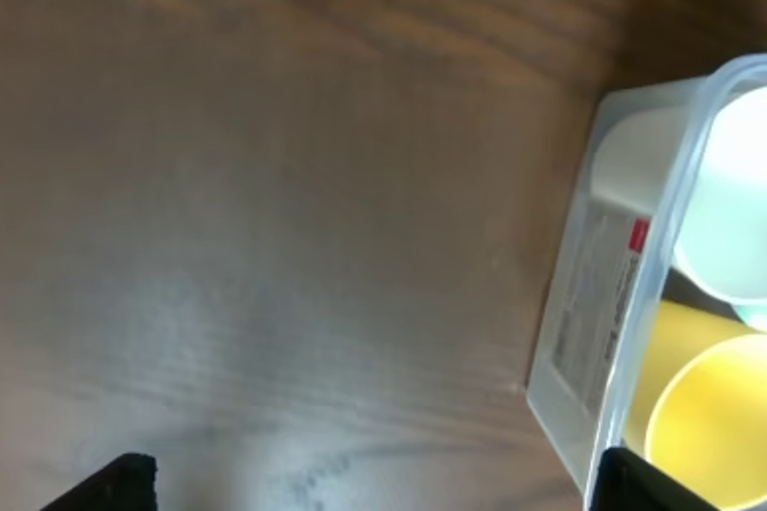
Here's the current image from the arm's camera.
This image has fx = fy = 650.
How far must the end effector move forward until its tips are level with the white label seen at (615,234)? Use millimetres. The gripper's remaining advance to be level with the white label seen at (615,234) is 156 mm.
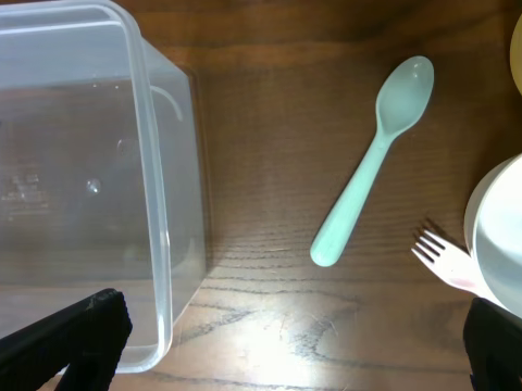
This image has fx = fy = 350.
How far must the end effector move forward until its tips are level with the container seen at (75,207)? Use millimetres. The gripper's remaining advance to be level with the container seen at (75,207) is 177 mm.
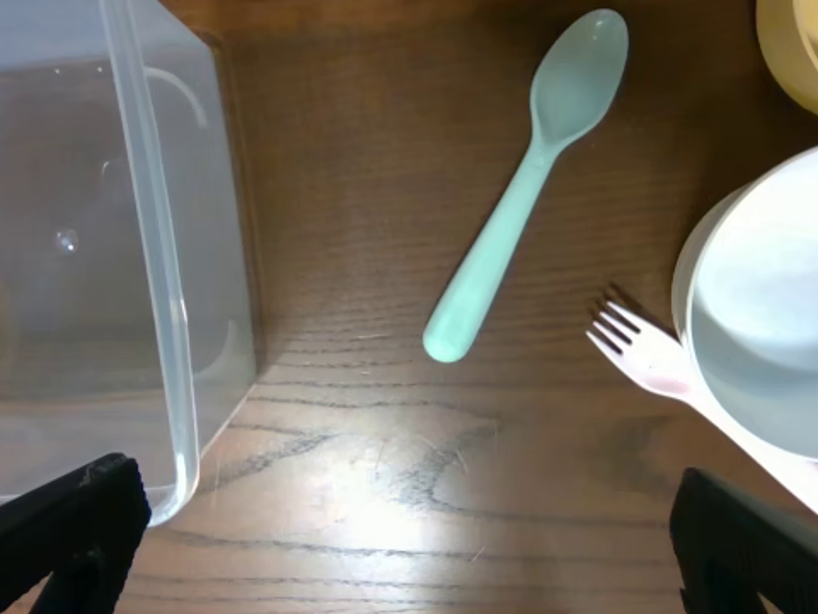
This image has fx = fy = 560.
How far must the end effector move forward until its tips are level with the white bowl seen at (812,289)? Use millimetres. The gripper's remaining advance to be level with the white bowl seen at (812,289) is 151 mm.
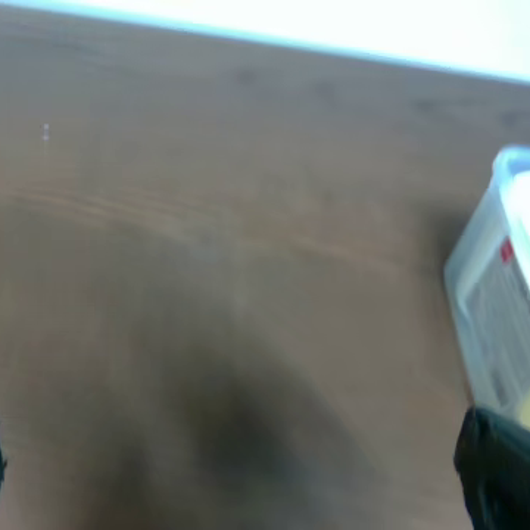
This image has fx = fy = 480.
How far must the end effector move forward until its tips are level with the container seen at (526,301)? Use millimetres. The gripper's remaining advance to be level with the container seen at (526,301) is 124 mm.
